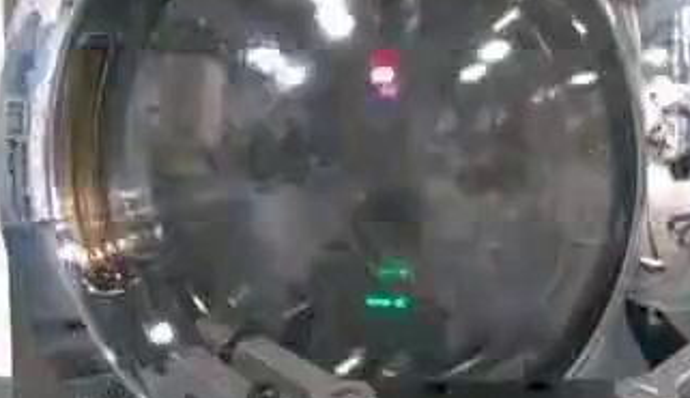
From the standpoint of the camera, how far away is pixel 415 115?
494mm

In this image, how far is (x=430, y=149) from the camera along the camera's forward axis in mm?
490

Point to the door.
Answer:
(372,84)

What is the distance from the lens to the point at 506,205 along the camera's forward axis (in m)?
0.473

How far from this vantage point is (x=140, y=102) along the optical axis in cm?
59.0
